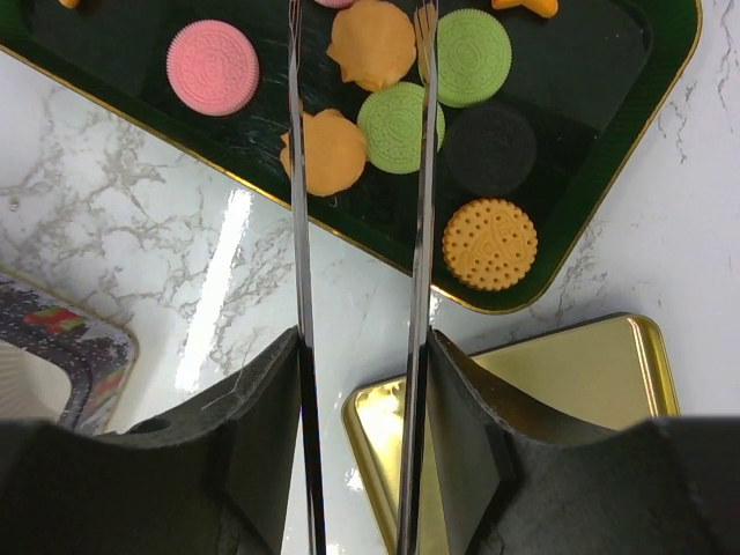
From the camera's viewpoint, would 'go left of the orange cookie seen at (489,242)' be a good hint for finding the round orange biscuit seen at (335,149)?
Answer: yes
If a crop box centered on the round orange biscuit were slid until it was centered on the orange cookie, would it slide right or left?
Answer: right
